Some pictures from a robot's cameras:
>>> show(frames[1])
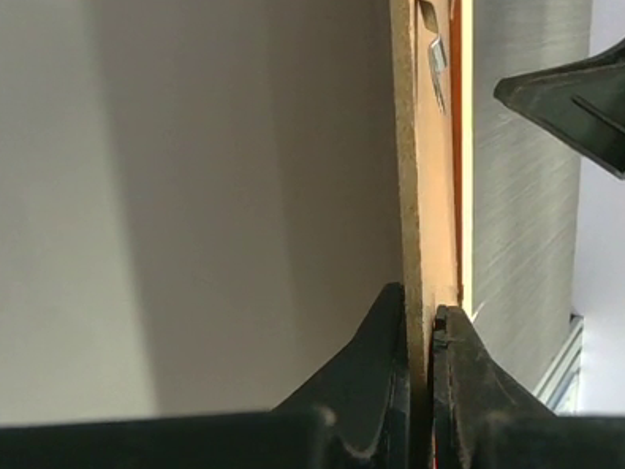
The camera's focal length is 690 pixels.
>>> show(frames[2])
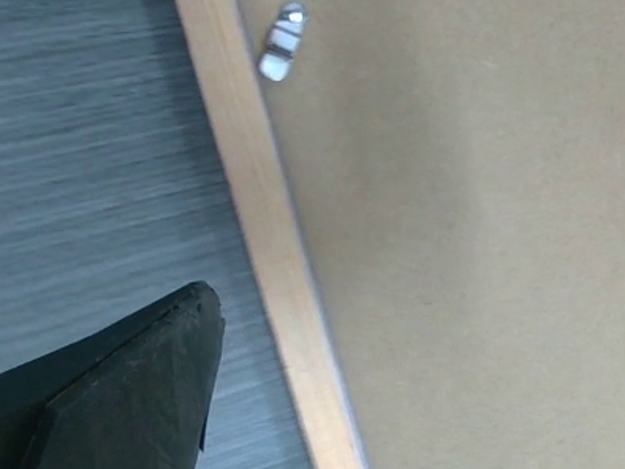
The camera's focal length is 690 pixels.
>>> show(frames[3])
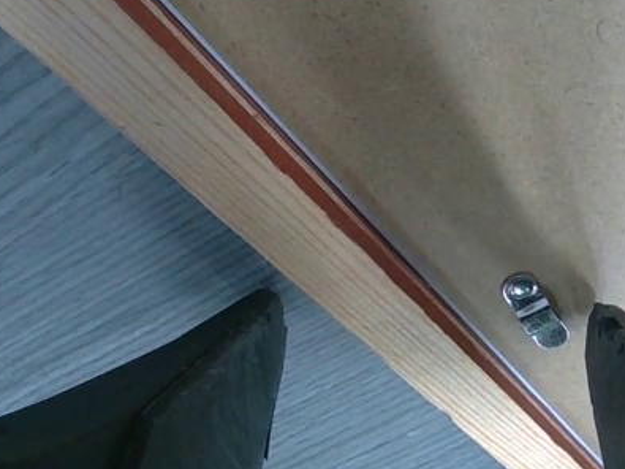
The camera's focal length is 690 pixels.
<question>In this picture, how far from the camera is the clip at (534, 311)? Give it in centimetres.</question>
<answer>14.9</answer>
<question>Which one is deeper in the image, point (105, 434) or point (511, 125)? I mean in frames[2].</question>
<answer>point (511, 125)</answer>
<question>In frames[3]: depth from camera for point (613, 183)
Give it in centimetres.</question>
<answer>13.0</answer>
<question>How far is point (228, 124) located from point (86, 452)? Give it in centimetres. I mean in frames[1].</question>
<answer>22.9</answer>
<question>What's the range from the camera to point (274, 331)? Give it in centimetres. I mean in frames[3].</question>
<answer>15.0</answer>
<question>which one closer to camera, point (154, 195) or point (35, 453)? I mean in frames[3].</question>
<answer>point (35, 453)</answer>
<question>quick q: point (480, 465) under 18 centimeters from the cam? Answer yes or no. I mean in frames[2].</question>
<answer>No.</answer>
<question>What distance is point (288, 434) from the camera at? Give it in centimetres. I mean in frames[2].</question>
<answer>23.9</answer>
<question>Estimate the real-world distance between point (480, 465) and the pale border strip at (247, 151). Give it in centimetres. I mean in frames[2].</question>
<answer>14.6</answer>
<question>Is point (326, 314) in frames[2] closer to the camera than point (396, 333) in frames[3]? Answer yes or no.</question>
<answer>No.</answer>
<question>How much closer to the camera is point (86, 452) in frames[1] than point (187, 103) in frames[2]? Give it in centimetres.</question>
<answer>17.5</answer>
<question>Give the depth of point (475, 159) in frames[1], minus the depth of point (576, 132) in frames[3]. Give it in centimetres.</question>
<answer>32.9</answer>
